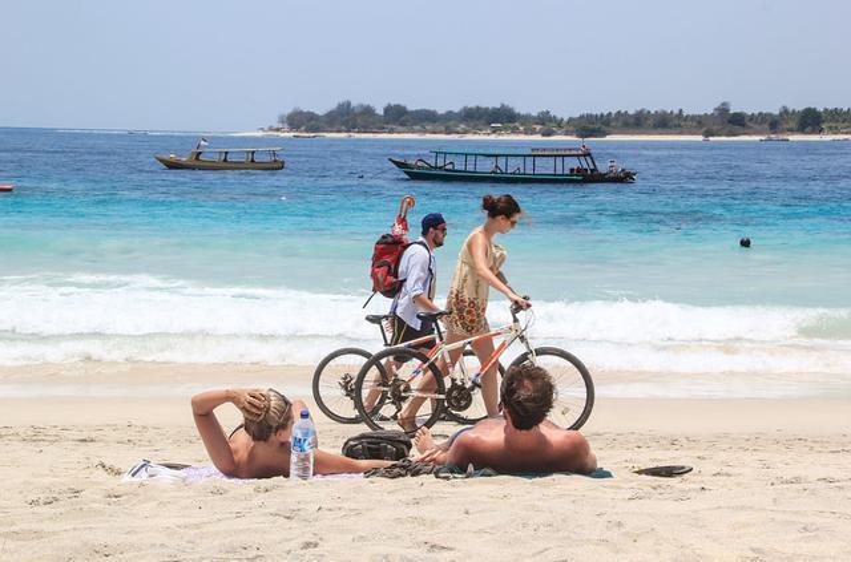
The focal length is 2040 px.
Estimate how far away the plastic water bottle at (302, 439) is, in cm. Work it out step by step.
Opposite edges: (305, 408), (301, 480)
Real span: about 36.5 cm
Apparent span = sqrt((305 - 301)^2 + (480 - 408)^2) = 72 px
Depth = focal length * real span / apparent span = 2040 * 36.5 / 72 = 1034.2 cm
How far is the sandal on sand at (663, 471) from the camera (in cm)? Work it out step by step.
Opposite edges: (633, 470), (692, 470)
Real span: about 32.2 cm
Apparent span = 692 - 633 = 59 px
Depth = focal length * real span / apparent span = 2040 * 32.2 / 59 = 1113.4 cm
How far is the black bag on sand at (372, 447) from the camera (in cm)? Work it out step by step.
Opposite edges: (342, 446), (412, 446)
Real span: about 39.2 cm
Apparent span = 412 - 342 = 70 px
Depth = focal length * real span / apparent span = 2040 * 39.2 / 70 = 1142.4 cm
